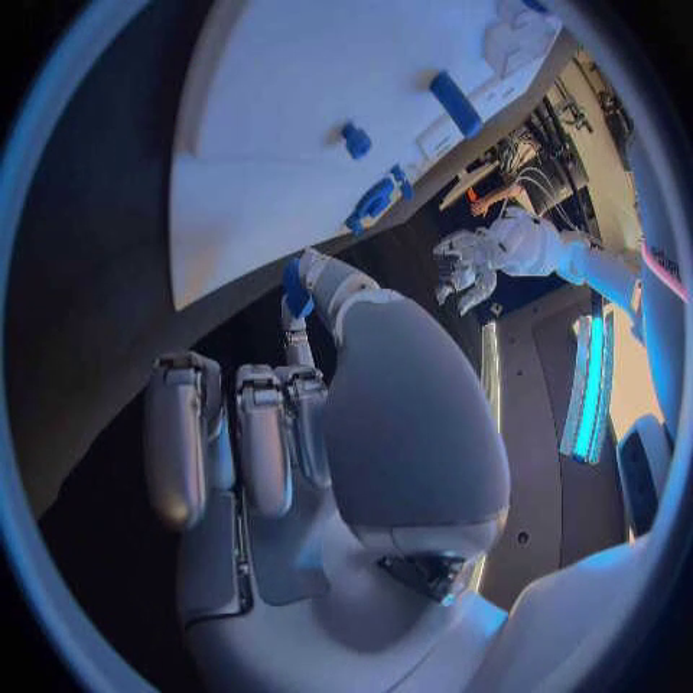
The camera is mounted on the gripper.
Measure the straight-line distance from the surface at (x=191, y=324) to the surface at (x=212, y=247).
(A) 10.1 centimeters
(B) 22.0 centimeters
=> (A)
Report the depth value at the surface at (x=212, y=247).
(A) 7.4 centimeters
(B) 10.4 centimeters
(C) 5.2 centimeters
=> (B)
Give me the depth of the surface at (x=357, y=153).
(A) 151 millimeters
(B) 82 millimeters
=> (B)
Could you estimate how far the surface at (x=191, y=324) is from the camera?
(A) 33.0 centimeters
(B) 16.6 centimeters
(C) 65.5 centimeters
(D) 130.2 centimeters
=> (B)
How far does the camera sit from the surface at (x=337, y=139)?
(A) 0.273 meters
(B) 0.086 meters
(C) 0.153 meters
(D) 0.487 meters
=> (B)
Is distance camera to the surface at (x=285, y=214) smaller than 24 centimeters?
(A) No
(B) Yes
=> (B)
